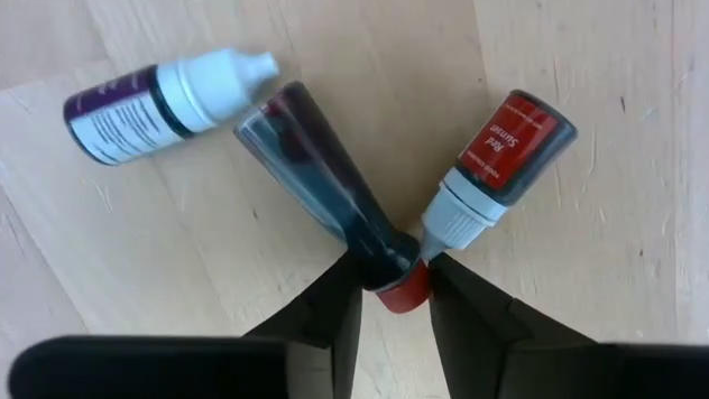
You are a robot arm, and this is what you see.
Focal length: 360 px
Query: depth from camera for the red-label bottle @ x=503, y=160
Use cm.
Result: ~8.6 centimetres.
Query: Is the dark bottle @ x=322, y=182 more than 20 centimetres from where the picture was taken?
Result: Nope.
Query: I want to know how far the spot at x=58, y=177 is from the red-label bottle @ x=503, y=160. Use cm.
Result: ~12.6 centimetres.
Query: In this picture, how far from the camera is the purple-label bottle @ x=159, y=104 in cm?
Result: ~8.5 centimetres.
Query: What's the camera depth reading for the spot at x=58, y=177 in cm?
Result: ~10.9 centimetres.
